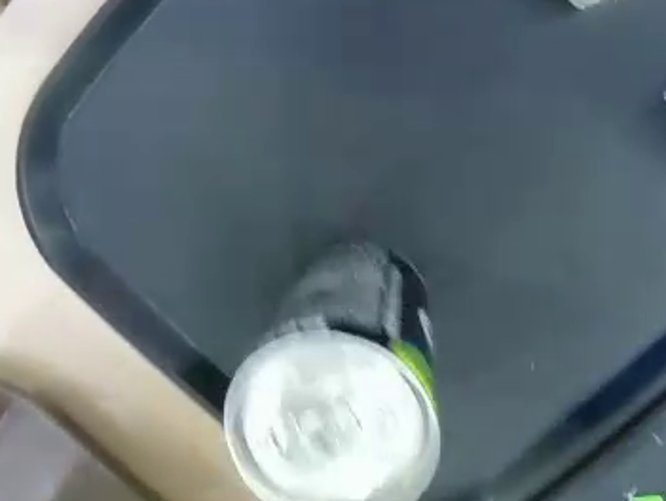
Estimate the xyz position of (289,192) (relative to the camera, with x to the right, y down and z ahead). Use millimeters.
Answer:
(-17, -22, 262)

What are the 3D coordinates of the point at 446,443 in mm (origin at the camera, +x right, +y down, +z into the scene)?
(48, 83, 283)

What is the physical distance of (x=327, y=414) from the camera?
0.518 feet

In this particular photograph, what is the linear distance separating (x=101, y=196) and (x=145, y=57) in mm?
58

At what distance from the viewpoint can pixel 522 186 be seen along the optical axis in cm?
25.3

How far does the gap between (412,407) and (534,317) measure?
0.13 metres

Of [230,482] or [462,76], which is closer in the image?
[462,76]

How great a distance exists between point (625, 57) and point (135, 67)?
185 mm

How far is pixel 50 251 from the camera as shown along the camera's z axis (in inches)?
10.62

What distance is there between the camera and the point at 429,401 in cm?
15.5

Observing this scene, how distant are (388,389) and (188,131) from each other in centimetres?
14.7

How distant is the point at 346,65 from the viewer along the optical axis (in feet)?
0.81

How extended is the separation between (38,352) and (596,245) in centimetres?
24.5

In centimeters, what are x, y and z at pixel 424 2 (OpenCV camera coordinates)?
(3.1, -9.1, 23.9)

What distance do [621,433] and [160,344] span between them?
20.5 centimetres

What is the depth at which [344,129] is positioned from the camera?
0.833 feet

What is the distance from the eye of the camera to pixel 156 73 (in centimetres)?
25.4

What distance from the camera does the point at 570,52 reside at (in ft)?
0.78

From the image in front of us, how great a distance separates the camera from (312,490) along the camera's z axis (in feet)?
0.54
